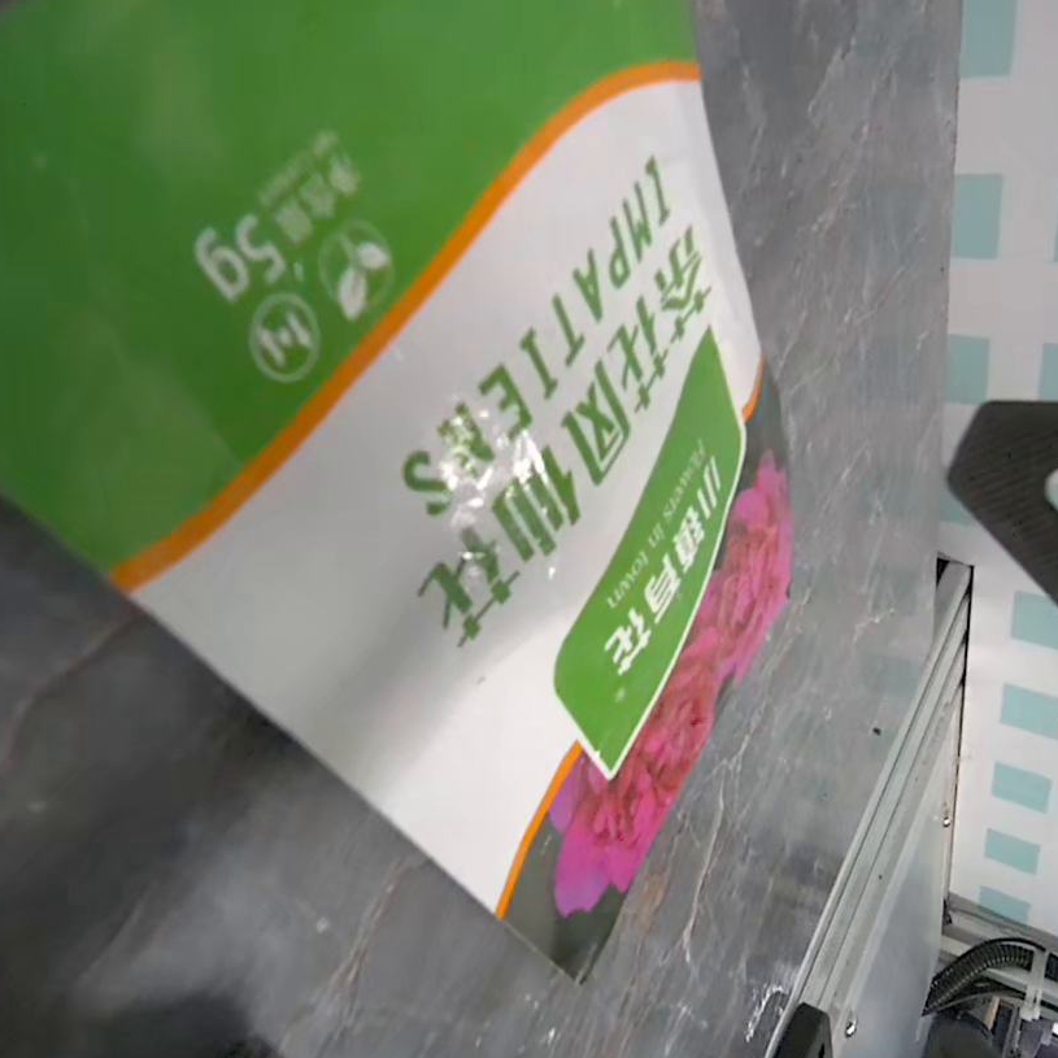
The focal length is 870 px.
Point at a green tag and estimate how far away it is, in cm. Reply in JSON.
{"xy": [626, 638], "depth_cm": 14.2}
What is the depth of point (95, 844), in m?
0.077
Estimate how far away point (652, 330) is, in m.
0.129
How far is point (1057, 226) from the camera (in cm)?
32.2
